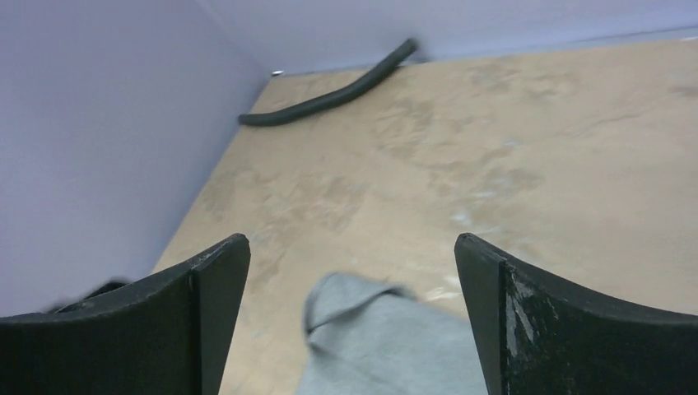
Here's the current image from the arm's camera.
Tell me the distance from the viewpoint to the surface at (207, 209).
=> ~66.4 cm.
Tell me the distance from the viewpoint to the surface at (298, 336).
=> ~42.5 cm.
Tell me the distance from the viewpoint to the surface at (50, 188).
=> ~57.0 cm.
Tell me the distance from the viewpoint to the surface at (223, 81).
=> ~76.4 cm.
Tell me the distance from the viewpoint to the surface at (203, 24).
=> ~71.5 cm.
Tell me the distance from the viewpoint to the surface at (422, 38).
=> ~54.6 cm.
